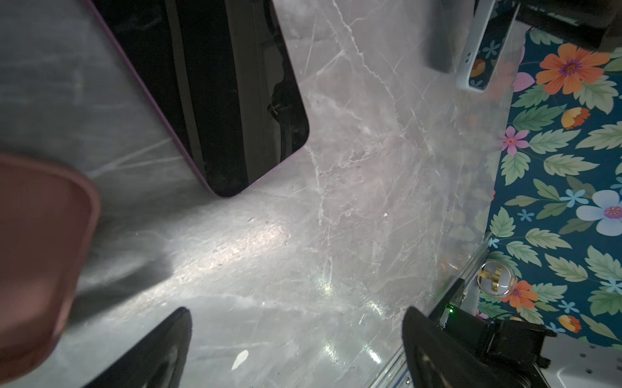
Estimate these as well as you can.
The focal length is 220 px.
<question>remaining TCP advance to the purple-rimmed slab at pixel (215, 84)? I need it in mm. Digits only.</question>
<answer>52</answer>
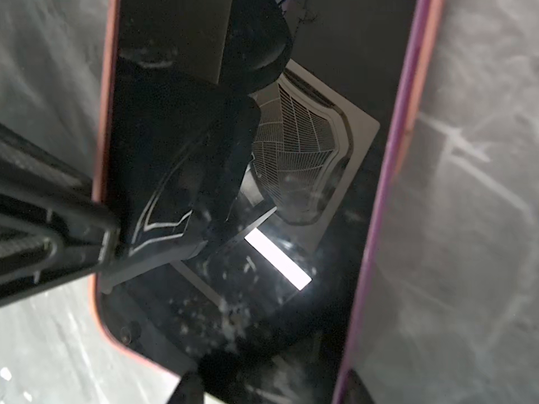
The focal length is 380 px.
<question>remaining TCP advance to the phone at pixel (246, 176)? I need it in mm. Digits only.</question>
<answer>22</answer>
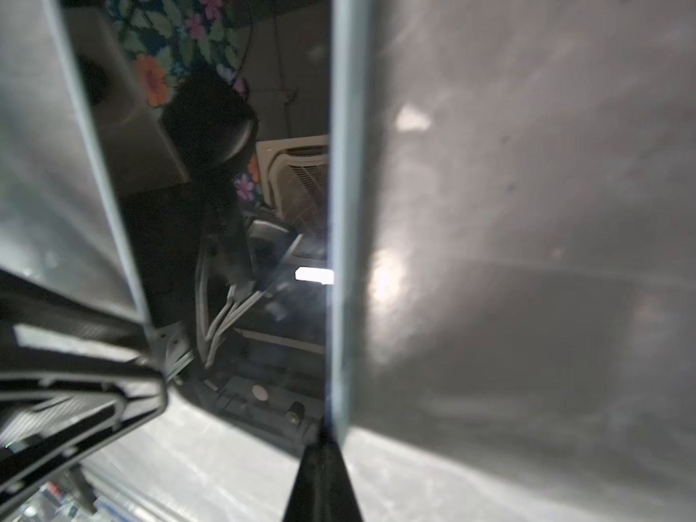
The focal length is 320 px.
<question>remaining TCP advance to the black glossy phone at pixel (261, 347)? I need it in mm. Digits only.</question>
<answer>24</answer>
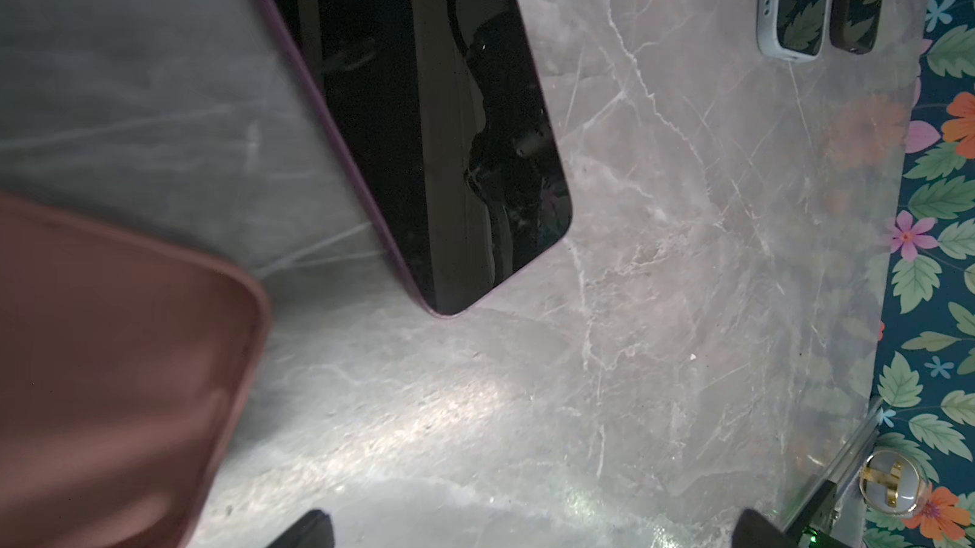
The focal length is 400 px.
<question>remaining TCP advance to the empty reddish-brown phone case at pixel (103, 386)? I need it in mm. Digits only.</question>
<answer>14</answer>
